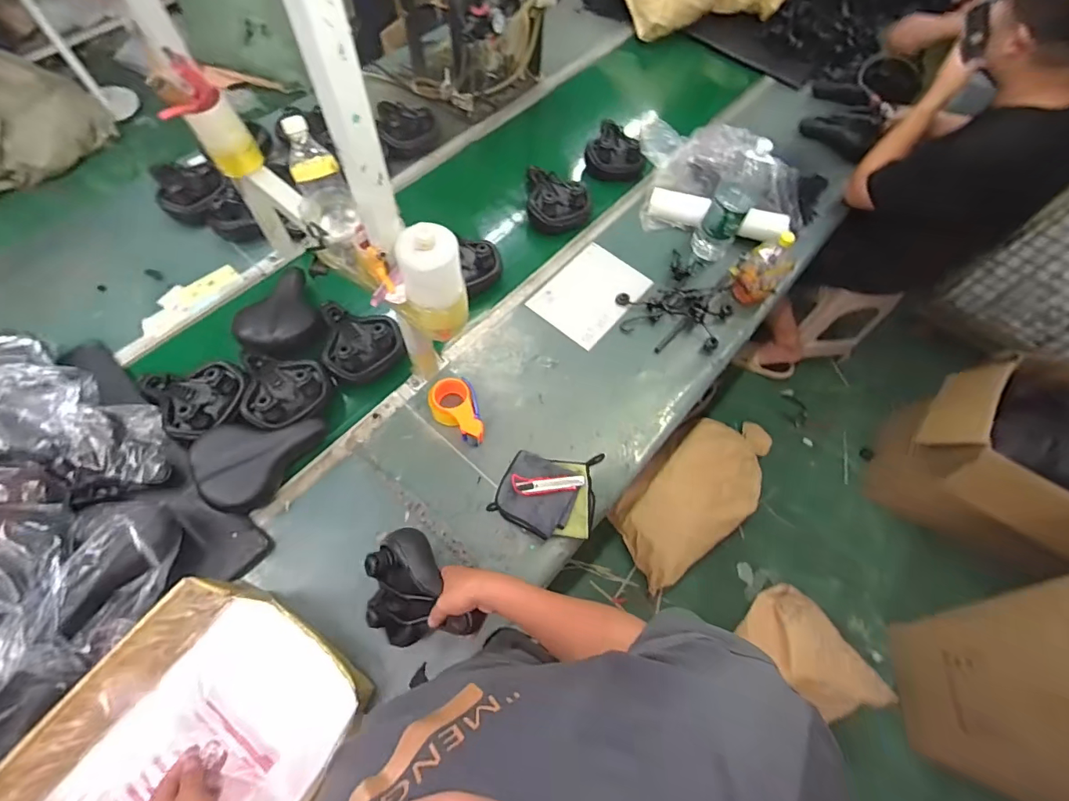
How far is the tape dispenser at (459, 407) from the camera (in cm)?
104.2
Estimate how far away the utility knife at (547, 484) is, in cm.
98.4
